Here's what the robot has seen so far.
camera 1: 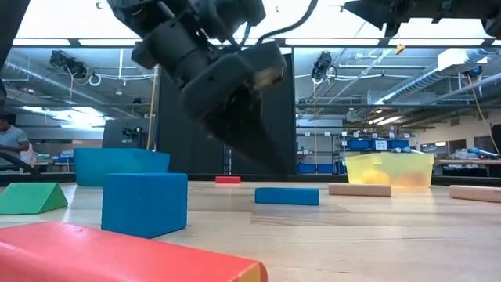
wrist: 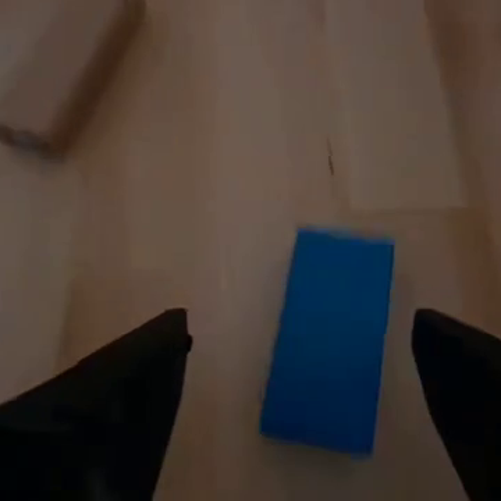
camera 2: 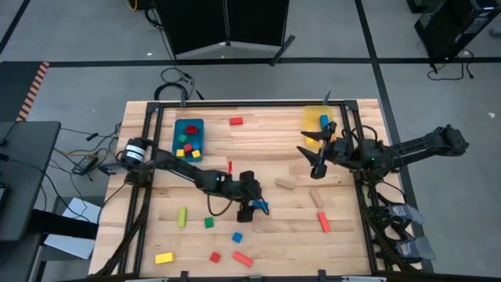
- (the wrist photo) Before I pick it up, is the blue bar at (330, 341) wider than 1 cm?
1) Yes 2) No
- 1
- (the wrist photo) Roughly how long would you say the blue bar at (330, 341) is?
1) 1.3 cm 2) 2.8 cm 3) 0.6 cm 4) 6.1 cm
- 4
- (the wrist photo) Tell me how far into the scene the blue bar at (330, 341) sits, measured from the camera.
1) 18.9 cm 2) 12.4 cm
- 2
